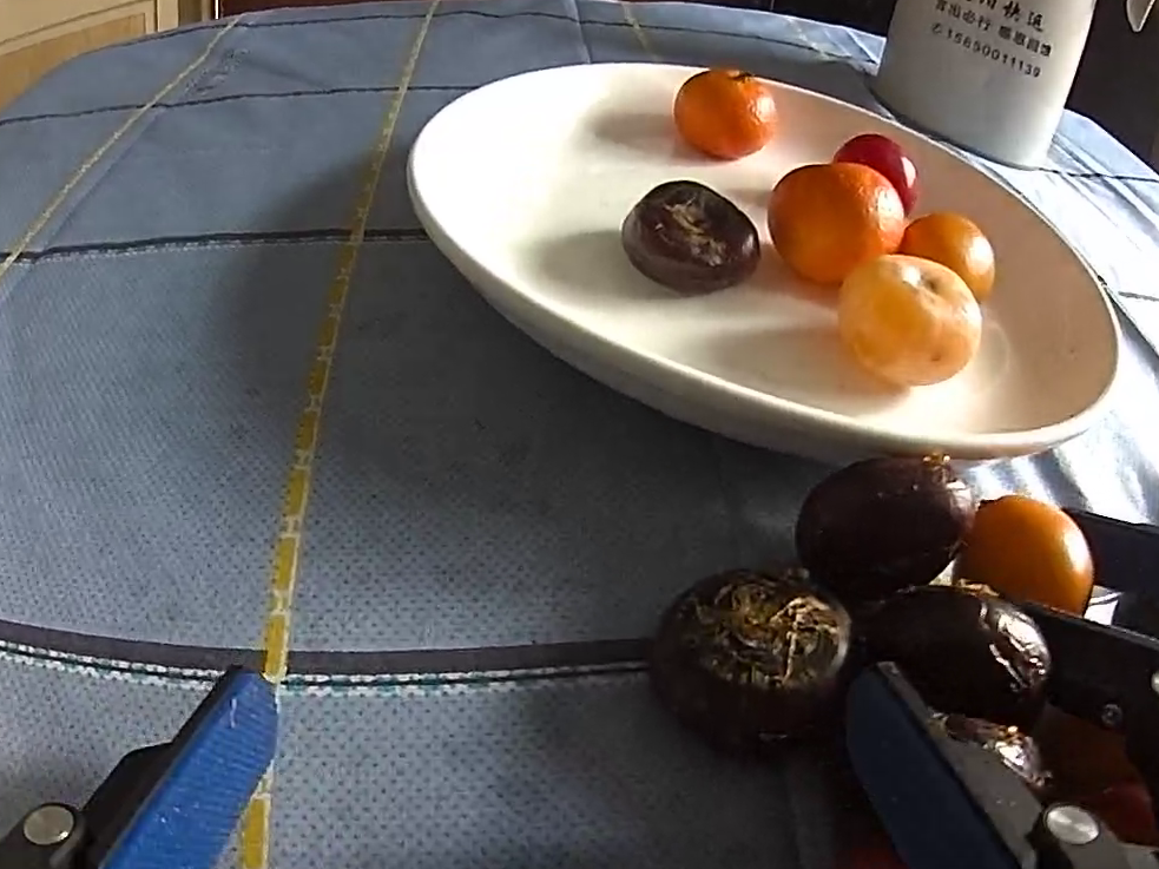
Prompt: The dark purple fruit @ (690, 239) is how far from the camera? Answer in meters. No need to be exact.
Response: 0.21 meters

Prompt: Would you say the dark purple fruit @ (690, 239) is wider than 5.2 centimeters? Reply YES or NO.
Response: NO

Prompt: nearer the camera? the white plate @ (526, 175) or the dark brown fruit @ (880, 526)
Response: the dark brown fruit

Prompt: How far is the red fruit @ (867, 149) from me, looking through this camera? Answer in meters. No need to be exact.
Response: 0.25 meters

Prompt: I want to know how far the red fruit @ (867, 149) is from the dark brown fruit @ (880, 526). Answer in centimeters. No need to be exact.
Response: 19 centimeters

